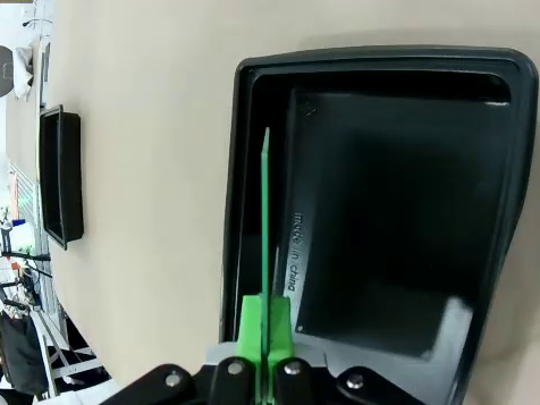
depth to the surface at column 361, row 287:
18.7 cm
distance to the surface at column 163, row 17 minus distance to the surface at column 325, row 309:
10.2 cm
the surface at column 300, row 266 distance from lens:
21.6 cm
